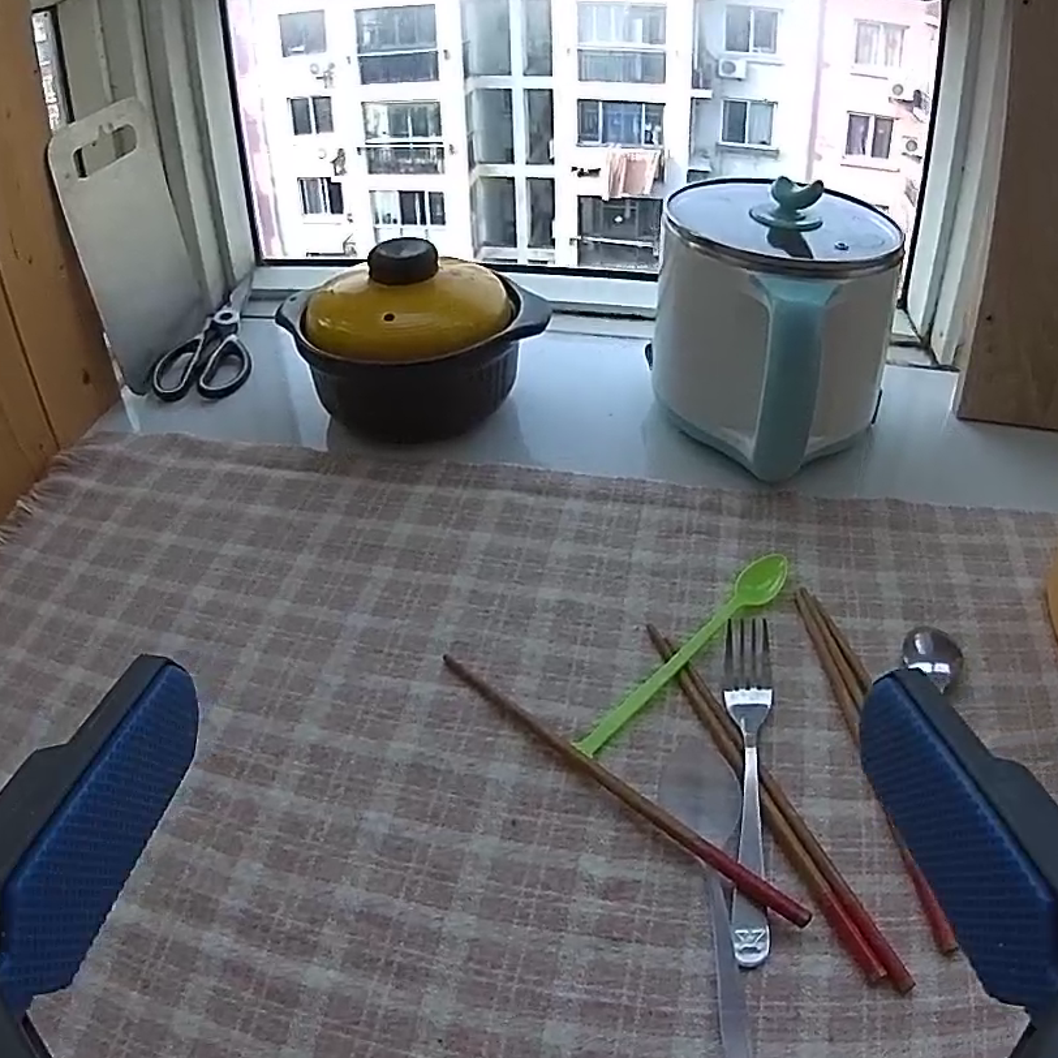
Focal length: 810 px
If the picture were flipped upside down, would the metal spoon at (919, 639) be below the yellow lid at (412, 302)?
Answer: no
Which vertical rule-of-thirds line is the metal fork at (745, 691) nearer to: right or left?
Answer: right
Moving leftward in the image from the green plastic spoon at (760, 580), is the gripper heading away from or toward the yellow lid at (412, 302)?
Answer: toward
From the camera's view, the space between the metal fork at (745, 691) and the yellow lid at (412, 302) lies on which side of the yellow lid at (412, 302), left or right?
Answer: right
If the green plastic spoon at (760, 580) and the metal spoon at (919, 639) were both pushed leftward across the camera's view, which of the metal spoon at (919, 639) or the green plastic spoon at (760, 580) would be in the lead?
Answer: the green plastic spoon
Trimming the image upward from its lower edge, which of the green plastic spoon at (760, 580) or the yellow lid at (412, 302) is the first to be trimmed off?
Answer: the green plastic spoon
